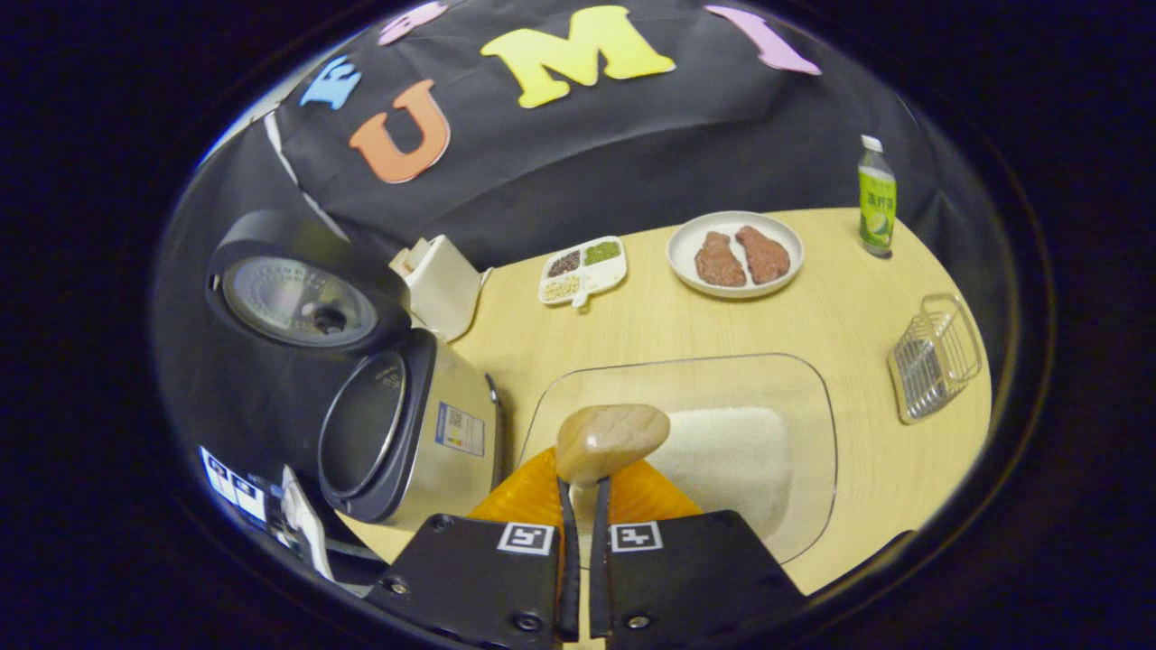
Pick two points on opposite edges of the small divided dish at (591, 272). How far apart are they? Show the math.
True size ≈ 16.9 cm
Opposite edges: (538, 290), (625, 259)
Size in the image = sqrt((625 - 538)^2 + (290 - 259)^2) = 92 px
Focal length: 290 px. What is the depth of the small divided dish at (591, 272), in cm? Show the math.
Distance from the camera = focal length * true size / size in the image = 290 * 16.9 / 92 = 53.3 cm
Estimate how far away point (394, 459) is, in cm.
17.2
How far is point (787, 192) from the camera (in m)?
0.47
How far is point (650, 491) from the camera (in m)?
0.09
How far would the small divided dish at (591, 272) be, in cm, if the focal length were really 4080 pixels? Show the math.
Distance from the camera = focal length * true size / size in the image = 4080 * 16.9 / 92 = 749.5 cm
